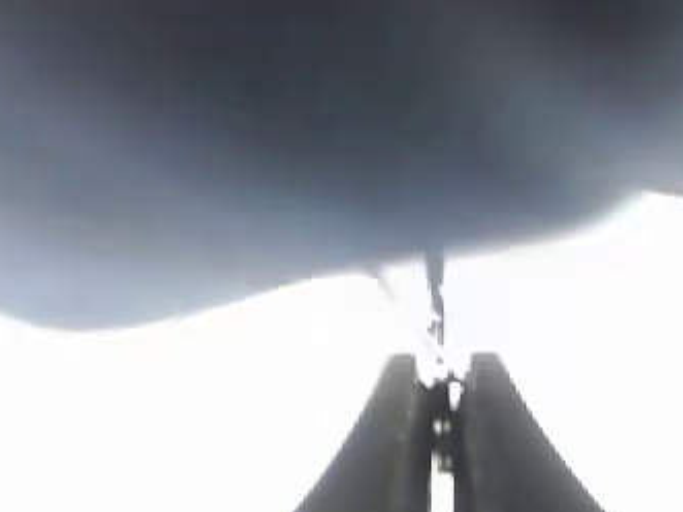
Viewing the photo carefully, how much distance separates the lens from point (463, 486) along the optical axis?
3.55 inches

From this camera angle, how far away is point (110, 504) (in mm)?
258

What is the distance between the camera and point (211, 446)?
23.6 centimetres

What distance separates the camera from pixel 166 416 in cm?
24.4

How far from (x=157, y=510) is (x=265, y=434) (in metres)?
0.04

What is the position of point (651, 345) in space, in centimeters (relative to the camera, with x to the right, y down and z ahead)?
(5.3, 1.5, 16.9)

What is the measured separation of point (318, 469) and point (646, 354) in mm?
79

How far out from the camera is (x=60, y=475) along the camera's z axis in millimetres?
269

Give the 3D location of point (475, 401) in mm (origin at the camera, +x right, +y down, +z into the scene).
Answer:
(13, 15, 102)

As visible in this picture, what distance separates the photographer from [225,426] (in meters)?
0.23

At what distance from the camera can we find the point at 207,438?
0.24m

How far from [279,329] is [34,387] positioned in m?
0.09

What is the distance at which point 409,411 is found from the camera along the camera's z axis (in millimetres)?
100

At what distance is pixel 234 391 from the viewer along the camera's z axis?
0.756 ft

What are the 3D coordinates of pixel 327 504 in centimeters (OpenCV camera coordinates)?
(-0.1, 2.1, 8.6)
